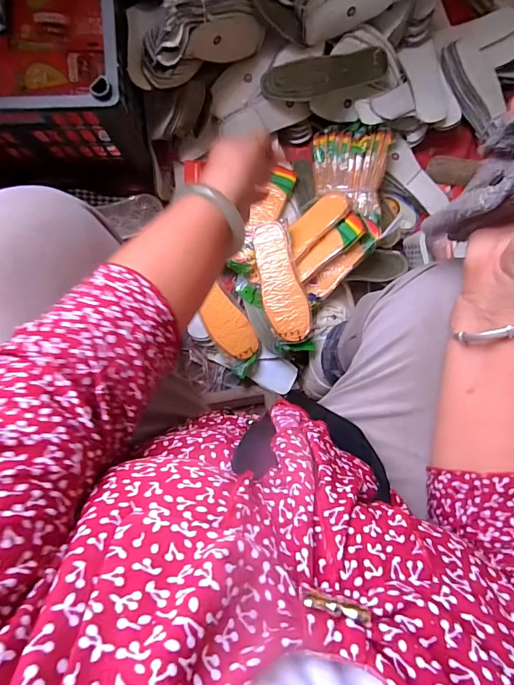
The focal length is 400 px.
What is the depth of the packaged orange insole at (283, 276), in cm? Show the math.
Edges: (262, 224), (297, 343)
Real size: about 21.3 cm
Size in pixels = sqrt((297 - 262)^2 + (343 - 224)^2) = 124 px
Depth = focal length * real size / size in pixels = 400 * 21.3 / 124 = 68.7 cm
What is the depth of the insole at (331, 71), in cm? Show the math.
Edges: (261, 90), (387, 61)
Real size: about 22.6 cm
Size in pixels = sqrt((387 - 261)^2 + (90 - 61)^2) = 129 px
Depth = focal length * real size / size in pixels = 400 * 22.6 / 129 = 70.1 cm
